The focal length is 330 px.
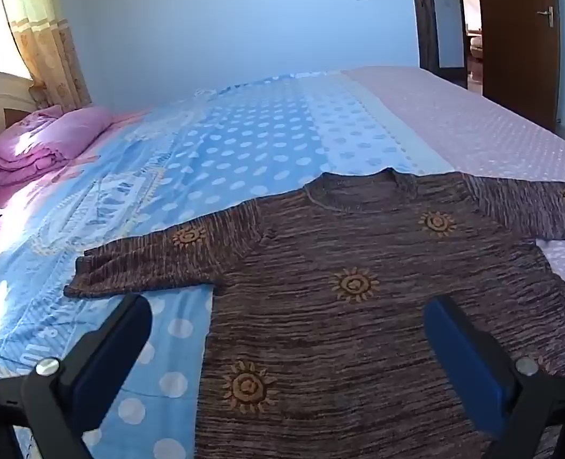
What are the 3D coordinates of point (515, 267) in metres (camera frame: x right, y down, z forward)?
(0.269, 0.050, 0.308)

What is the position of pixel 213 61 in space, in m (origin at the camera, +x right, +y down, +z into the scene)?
(-0.507, -1.208, 2.112)

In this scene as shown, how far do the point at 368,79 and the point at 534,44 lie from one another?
68.26 inches

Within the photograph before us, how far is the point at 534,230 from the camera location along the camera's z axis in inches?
13.41

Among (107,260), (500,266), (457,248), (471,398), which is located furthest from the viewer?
(107,260)

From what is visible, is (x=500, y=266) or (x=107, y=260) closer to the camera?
(x=500, y=266)

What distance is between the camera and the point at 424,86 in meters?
1.00

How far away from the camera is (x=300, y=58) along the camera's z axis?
6.999 ft

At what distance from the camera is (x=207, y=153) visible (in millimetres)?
772

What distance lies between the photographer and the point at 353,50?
6.911ft

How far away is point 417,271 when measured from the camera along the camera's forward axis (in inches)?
13.74

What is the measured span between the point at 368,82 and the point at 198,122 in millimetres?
655

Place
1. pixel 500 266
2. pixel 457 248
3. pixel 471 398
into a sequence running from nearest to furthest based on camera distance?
pixel 471 398 → pixel 500 266 → pixel 457 248

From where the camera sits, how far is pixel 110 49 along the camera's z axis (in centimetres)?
196.9

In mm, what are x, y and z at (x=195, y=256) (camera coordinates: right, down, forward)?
(-122, 40, 451)

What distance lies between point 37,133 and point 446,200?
1.37 m

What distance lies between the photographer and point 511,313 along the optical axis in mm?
272

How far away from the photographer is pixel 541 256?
306mm

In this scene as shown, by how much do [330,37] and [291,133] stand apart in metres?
1.74

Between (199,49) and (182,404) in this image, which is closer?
(182,404)

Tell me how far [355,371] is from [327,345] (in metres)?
0.04

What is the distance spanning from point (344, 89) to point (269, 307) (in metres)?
0.96

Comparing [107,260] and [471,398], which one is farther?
[107,260]
